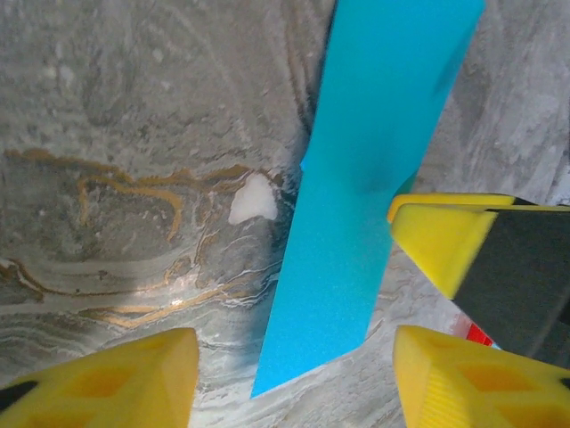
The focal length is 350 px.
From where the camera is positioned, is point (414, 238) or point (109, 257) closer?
point (109, 257)

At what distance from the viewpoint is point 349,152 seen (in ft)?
0.488

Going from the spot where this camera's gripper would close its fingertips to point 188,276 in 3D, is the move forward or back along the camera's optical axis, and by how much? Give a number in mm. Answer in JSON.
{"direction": "forward", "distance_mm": 19}

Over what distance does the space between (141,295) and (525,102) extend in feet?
1.154

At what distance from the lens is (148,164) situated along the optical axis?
92 mm

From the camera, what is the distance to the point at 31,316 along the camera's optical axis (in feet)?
0.273

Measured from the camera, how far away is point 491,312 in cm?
12.4

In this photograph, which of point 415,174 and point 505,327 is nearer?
point 505,327

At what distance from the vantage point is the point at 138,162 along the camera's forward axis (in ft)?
0.294

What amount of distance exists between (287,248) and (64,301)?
0.077 m

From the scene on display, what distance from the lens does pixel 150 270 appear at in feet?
0.333

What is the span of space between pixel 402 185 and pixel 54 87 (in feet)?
0.530

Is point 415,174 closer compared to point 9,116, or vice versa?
point 9,116

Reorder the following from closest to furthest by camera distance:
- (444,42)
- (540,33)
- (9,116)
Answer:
(9,116) < (444,42) < (540,33)

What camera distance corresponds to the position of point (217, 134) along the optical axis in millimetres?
103

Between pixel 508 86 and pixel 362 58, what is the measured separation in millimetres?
195

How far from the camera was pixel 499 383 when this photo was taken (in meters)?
0.069

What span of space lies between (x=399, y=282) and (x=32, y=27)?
222mm

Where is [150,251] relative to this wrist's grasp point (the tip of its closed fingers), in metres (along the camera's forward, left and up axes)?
(0.007, 0.041, 0.024)

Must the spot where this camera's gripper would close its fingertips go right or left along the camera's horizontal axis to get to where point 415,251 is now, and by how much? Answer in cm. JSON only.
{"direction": "right", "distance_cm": 5.0}

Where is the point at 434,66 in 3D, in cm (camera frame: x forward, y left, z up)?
(17.6, -7.4, 7.5)

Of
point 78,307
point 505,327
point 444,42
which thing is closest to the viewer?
point 78,307

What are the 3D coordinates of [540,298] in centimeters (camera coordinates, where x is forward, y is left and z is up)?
(11.9, -8.6, -2.9)

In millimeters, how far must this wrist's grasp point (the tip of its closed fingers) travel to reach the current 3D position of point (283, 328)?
63

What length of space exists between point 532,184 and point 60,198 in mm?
503

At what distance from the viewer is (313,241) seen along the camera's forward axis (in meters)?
0.150

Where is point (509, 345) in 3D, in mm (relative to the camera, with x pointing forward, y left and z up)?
(123, -79, -47)
